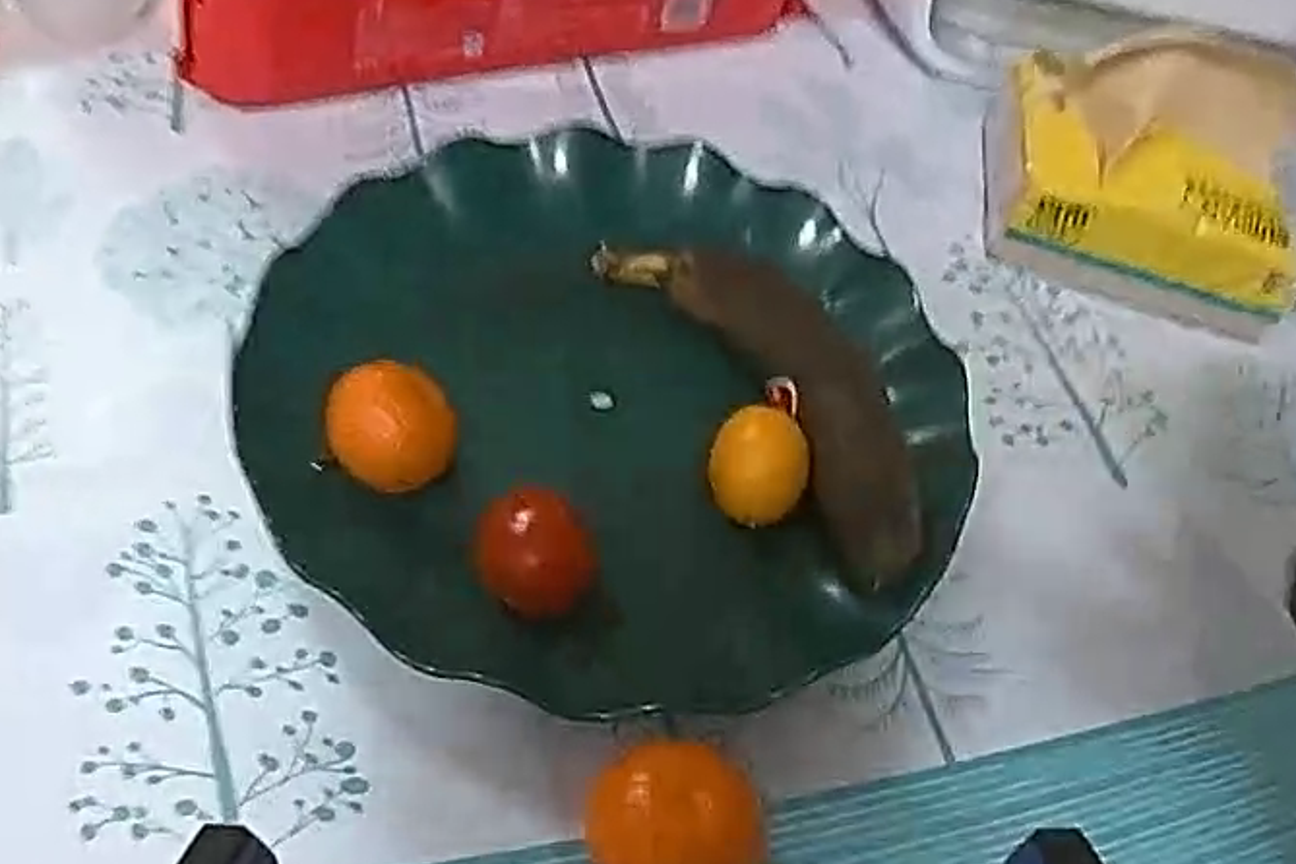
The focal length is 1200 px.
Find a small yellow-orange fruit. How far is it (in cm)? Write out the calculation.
Pixel: (756, 462)
Edge pixels: (757, 403), (757, 527)
Apparent size = 527 − 403 = 124 px
True size ≈ 3.8 cm
Distance from the camera = focal length × true size ÷ apparent size = 1200 × 3.8 ÷ 124 = 36.8 cm
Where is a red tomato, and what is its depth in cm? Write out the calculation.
Pixel: (531, 551)
Edge pixels: (487, 506), (580, 599)
Apparent size = √((580 − 487)² + (599 − 506)²) = 132 px
True size ≈ 3.8 cm
Distance from the camera = focal length × true size ÷ apparent size = 1200 × 3.8 ÷ 132 = 34.5 cm
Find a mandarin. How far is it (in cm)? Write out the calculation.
Pixel: (390, 425)
Edge pixels: (321, 418), (458, 437)
Apparent size = √((458 − 321)² + (437 − 418)²) = 138 px
True size ≈ 4.1 cm
Distance from the camera = focal length × true size ÷ apparent size = 1200 × 4.1 ÷ 138 = 35.7 cm
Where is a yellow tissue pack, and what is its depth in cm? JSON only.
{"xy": [1155, 179], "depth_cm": 44.0}
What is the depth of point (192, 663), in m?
0.33
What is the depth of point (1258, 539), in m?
0.42
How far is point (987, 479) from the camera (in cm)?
41.3
